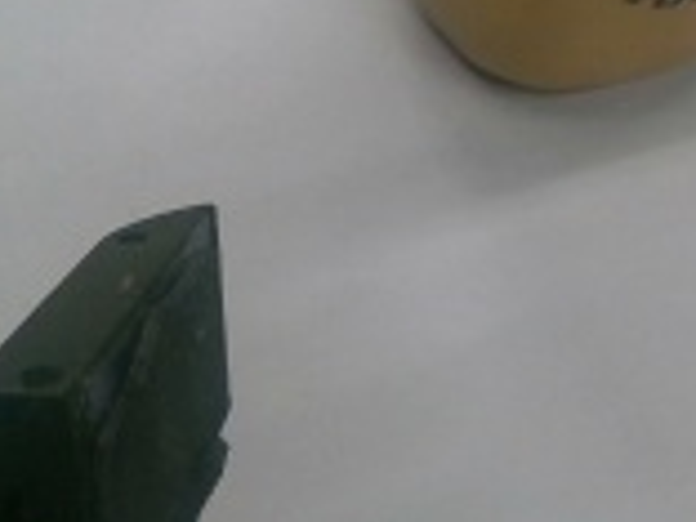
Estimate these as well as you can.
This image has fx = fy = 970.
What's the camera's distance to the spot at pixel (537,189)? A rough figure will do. It's about 0.19 metres away.
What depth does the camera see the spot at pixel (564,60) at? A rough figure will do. Approximately 0.19 metres.
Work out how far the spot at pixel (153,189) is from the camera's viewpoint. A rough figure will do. It's about 0.19 metres away.
